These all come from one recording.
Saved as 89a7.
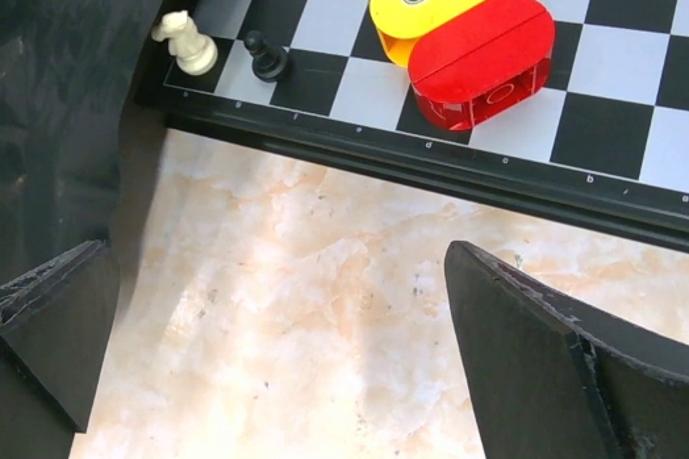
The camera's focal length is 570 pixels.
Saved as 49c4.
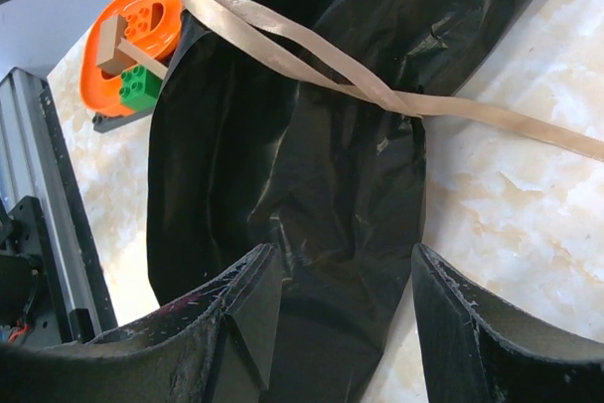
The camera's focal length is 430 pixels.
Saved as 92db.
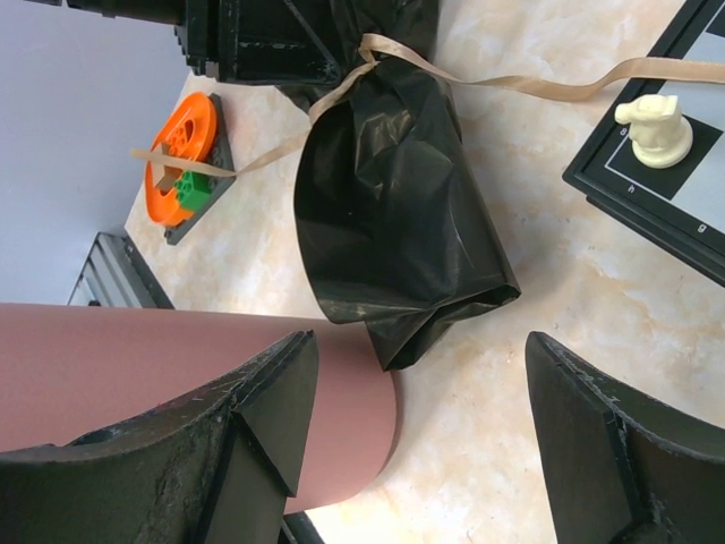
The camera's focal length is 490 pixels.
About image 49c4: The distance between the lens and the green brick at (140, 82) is 376mm.
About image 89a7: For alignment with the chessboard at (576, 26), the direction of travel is right.
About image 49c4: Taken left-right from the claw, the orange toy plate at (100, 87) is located 236mm left.
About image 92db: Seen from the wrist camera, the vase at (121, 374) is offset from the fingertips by 128mm left.
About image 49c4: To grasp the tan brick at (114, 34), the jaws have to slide left.
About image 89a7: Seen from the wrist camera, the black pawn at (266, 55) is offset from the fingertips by 10mm left.
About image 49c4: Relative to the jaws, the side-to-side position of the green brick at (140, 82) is 184mm left.
